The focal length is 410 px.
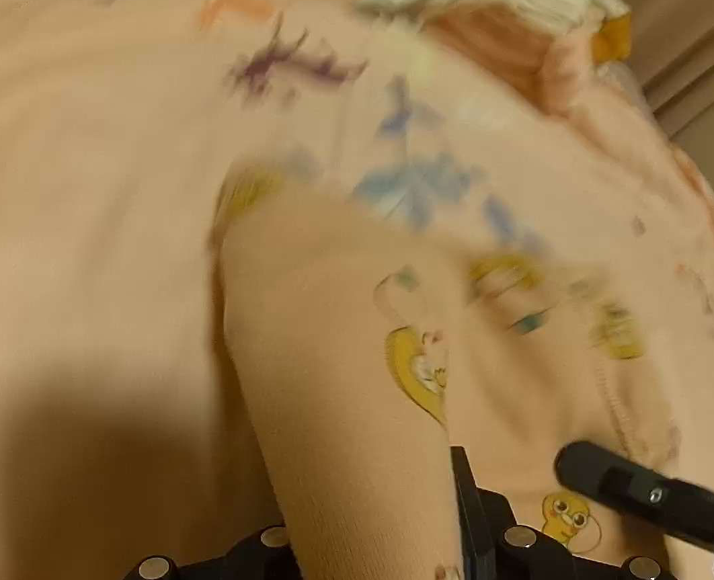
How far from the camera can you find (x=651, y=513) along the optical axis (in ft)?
0.426

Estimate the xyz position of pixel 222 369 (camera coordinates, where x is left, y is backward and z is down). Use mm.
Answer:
(41, -120, 23)

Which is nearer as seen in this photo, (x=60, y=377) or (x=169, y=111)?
(x=60, y=377)

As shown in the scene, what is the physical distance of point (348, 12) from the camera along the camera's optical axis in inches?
13.67

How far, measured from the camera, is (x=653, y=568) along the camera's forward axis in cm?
4.9

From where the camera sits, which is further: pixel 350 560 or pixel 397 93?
pixel 397 93

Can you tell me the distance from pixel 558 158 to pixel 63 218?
1.337ft

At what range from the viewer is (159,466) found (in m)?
0.097

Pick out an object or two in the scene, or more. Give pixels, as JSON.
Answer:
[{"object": "small peach garment", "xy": [406, 364]}, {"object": "pink bed sheet", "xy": [36, 196]}]

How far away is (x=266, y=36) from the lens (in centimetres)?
24.3

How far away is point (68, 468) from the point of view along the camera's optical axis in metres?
0.084

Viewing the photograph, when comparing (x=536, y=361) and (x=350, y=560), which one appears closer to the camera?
(x=350, y=560)

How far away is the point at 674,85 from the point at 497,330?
1659 mm

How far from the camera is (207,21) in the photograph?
226 mm

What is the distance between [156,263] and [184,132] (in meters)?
0.068

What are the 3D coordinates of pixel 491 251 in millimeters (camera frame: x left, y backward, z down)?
(-71, -213, -22)

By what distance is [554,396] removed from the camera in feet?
0.550

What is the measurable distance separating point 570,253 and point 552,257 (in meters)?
0.031
